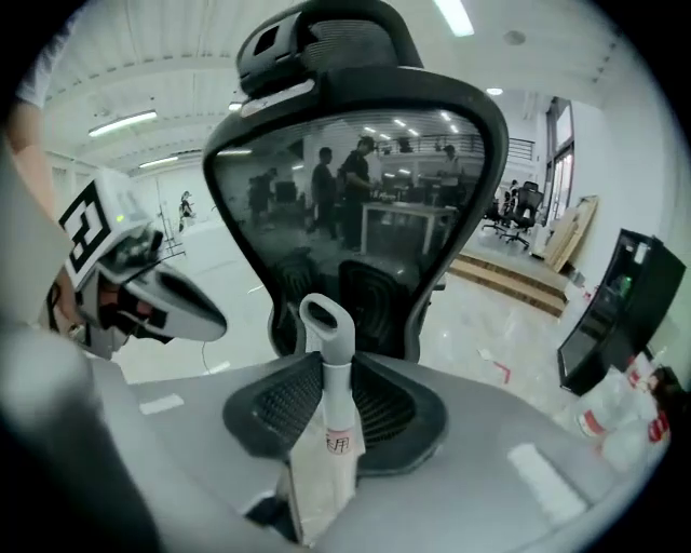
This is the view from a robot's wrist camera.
depth at pixel (461,326): 111 centimeters
depth at pixel (445,340): 101 centimeters
depth at pixel (483,367): 77 centimeters
depth at pixel (437,311): 129 centimeters
